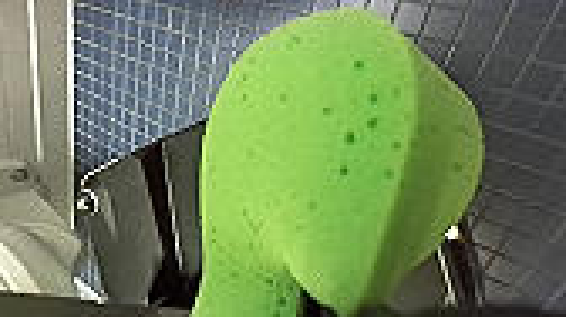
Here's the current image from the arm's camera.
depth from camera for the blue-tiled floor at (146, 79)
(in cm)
83
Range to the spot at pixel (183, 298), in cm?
48
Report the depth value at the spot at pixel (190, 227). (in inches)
20
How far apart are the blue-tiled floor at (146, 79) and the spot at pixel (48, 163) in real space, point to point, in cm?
55
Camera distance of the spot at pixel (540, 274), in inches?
20
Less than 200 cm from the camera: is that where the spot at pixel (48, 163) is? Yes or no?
Yes
